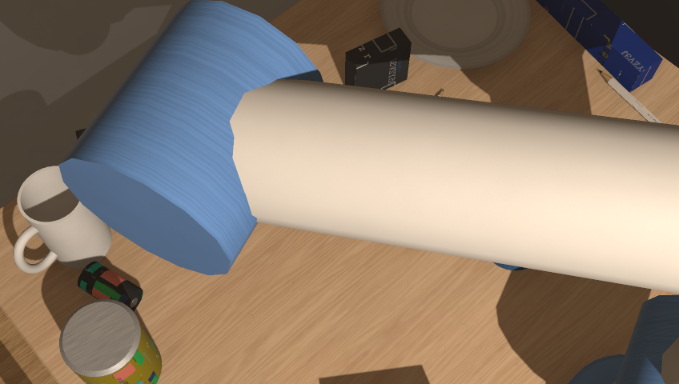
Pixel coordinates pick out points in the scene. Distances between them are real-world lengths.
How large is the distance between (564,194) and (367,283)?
1.691 ft

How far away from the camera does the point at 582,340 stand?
2.811ft

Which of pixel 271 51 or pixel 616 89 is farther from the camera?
pixel 616 89

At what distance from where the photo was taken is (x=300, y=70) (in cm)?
46.1

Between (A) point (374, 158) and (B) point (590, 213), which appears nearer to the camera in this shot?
(B) point (590, 213)

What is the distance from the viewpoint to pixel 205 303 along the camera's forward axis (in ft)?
2.875

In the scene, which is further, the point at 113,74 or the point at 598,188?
the point at 113,74

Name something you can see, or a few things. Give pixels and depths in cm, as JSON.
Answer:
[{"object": "mug", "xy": [63, 235], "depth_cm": 82.3}, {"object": "battery", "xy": [109, 286], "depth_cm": 85.1}]

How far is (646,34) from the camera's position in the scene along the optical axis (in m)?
1.202

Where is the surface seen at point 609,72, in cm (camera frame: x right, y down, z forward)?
(33.6, -14.9, 101.6)

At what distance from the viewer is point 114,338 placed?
0.745m

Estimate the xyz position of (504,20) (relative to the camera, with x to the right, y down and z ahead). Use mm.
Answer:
(212, -220, 1047)

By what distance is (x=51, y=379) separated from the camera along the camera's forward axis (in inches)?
59.25

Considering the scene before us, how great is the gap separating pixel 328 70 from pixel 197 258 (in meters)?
0.589

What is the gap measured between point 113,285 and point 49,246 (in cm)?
7.9

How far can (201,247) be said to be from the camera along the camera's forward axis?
445mm

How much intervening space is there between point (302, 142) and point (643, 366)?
0.381 metres

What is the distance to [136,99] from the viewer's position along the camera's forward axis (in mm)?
431
